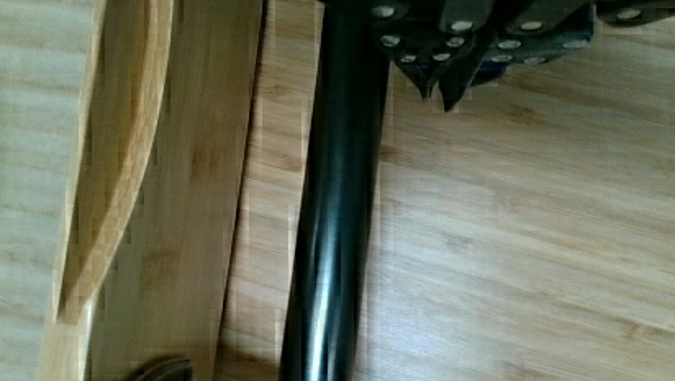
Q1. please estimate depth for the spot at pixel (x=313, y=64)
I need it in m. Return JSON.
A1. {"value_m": 0.220}

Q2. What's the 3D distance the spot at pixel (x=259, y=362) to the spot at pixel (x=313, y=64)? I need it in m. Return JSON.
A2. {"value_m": 0.130}

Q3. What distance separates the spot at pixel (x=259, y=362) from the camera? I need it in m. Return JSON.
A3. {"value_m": 0.215}

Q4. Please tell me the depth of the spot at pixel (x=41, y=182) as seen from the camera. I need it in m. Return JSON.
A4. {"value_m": 0.226}

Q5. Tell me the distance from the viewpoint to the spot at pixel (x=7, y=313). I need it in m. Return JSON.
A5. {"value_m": 0.220}

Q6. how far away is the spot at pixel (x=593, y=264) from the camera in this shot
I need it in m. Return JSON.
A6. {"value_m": 0.202}

